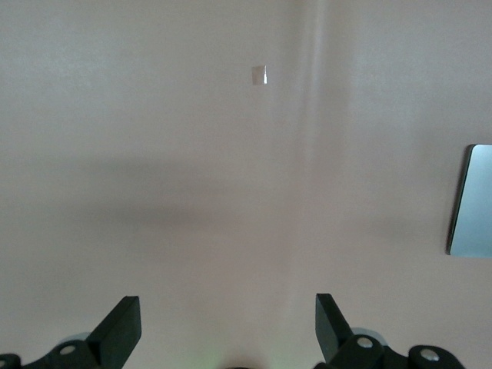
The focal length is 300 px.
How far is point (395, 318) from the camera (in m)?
0.600
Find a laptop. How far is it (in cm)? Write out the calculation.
Position in the image: (473, 201)
Edge pixels: (468, 146), (468, 257)
Size in pixels = 257 - 146 = 111 px
Actual size ≈ 21.0 cm
Depth = focal length * actual size / size in pixels = 300 * 21.0 / 111 = 56.8 cm
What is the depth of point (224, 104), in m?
0.507
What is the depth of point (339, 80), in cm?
49.1
